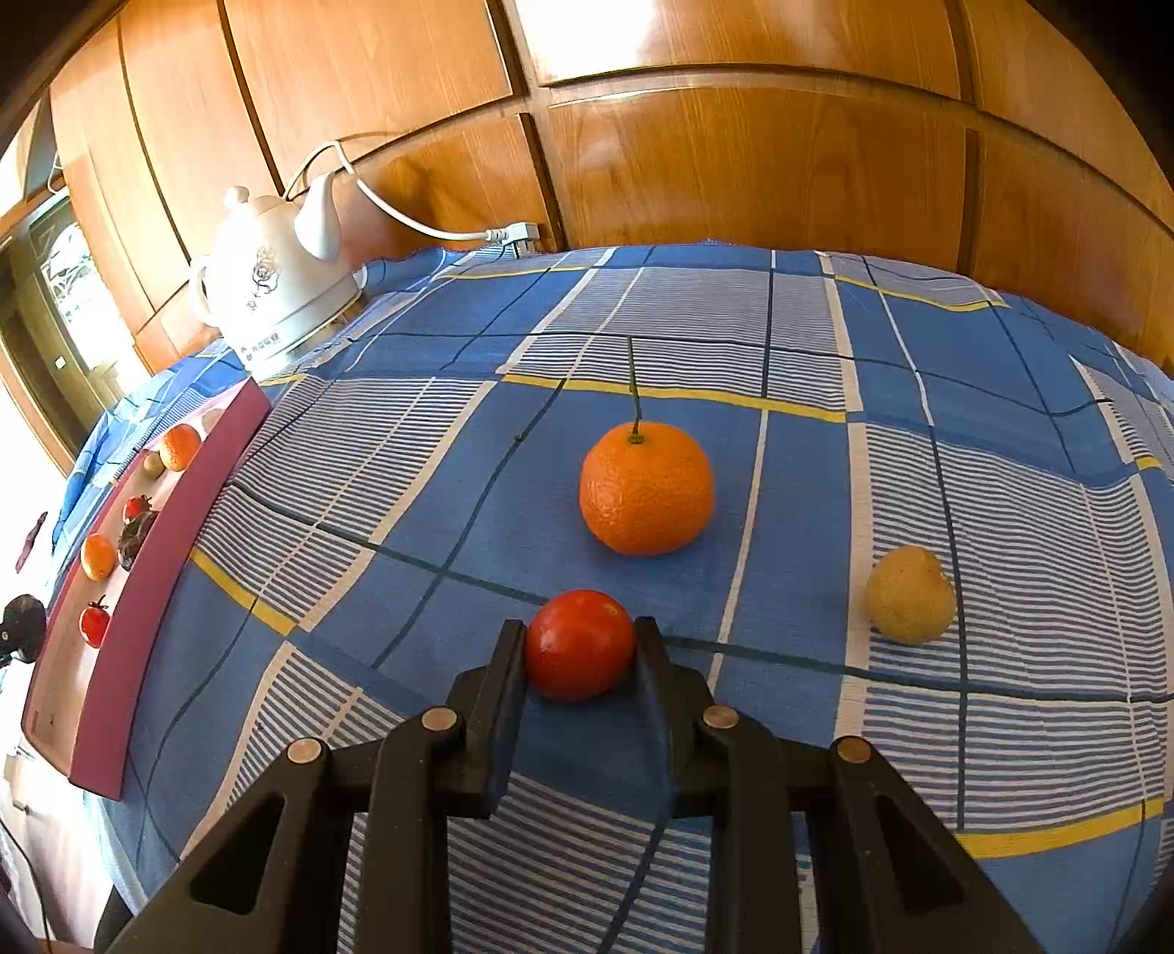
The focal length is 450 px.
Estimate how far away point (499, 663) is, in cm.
9.8
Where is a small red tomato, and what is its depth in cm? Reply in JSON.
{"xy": [580, 641], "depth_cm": 10.3}
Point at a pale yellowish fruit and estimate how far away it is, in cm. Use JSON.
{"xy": [910, 594], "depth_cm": 9.3}
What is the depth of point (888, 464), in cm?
14.2
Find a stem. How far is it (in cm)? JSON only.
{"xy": [633, 439], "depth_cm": 12.8}
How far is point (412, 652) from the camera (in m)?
0.131
